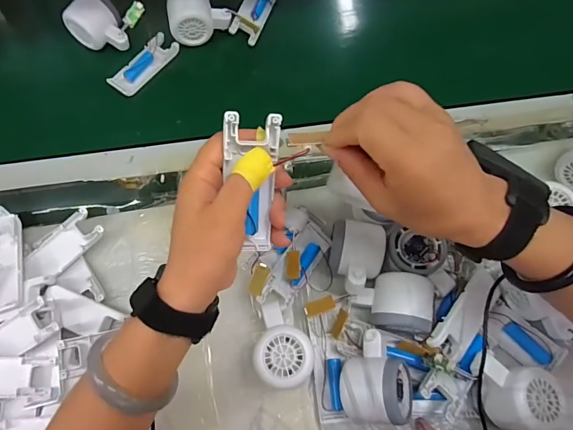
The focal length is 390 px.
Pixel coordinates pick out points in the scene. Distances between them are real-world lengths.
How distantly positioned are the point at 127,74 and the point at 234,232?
39.0cm

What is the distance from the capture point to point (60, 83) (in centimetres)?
57.3

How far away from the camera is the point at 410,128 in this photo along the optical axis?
236mm

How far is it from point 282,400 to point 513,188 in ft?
0.937

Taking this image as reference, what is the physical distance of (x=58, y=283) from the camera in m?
0.422

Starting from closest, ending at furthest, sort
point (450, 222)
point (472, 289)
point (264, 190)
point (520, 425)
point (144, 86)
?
point (450, 222) < point (264, 190) < point (520, 425) < point (472, 289) < point (144, 86)

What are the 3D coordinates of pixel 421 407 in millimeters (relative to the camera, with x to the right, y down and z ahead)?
(138, 198, 394)

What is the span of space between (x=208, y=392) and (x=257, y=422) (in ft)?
0.193

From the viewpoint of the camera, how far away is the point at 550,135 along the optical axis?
49.8 cm

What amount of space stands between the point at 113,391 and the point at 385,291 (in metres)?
0.265

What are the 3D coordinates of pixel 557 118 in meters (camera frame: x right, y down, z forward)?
(0.338, -0.119, 0.509)

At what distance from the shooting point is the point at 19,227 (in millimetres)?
430

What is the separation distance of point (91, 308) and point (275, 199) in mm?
259

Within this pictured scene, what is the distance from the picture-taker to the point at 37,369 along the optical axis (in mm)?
383

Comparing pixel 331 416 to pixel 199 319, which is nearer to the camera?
pixel 199 319

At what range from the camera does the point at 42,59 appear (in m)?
0.583

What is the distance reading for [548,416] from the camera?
33.9cm

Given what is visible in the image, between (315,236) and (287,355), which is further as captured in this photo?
(315,236)

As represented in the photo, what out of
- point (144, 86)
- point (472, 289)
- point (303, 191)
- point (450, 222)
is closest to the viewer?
point (450, 222)

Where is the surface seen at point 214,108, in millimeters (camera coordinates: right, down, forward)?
(-104, -152, 578)

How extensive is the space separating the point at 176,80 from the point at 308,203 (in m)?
0.268

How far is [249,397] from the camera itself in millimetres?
388

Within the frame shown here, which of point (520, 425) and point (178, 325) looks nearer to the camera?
point (178, 325)
